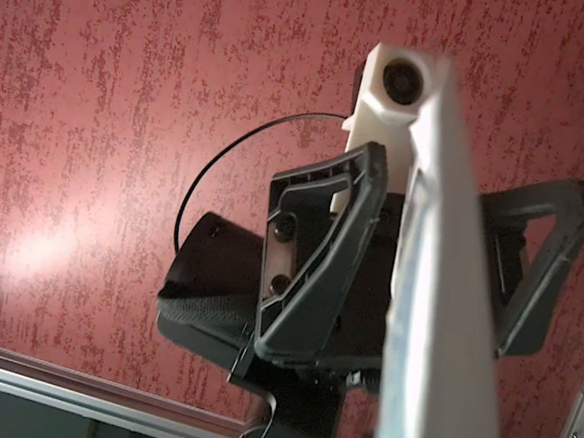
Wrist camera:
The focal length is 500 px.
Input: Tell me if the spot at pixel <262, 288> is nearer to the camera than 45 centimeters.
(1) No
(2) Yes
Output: (2) Yes
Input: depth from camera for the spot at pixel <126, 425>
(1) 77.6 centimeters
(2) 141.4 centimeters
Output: (1) 77.6 centimeters
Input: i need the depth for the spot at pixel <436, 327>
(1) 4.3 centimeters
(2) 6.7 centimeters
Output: (2) 6.7 centimeters
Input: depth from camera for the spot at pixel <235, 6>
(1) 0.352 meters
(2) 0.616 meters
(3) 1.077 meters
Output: (2) 0.616 meters
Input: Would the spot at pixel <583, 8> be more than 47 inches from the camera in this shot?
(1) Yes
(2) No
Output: (2) No
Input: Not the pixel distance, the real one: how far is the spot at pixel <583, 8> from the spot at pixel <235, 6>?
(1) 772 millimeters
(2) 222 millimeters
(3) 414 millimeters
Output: (3) 414 millimeters
